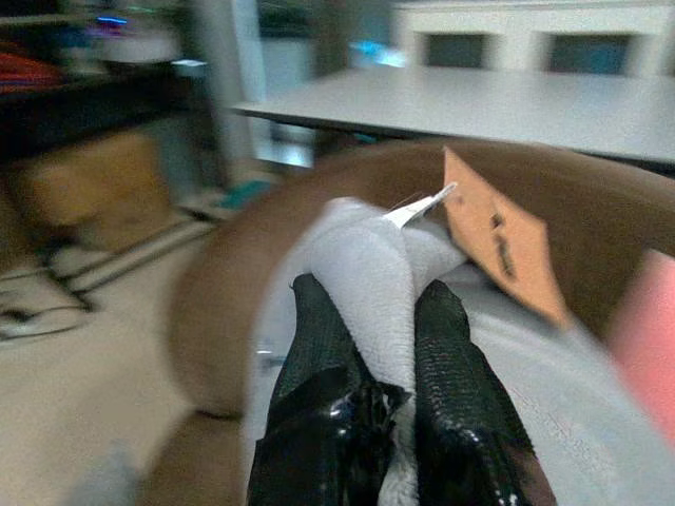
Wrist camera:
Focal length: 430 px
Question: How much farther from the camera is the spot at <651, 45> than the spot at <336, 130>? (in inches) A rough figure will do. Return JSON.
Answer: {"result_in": 7}

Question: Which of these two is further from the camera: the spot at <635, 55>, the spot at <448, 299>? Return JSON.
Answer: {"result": "spot at <635, 55>"}

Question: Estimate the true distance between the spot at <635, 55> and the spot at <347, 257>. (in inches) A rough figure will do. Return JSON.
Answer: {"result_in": 50}

